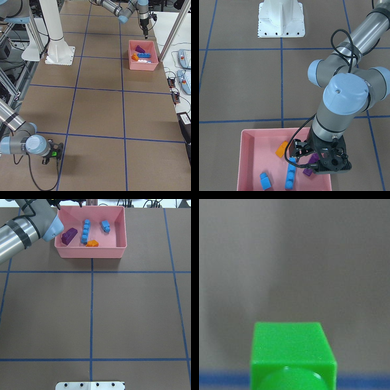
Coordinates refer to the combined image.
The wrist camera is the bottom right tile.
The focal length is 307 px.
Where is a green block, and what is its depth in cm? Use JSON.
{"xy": [292, 377], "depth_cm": 12.6}
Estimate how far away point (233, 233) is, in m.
0.196
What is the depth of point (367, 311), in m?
0.195
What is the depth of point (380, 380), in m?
0.196
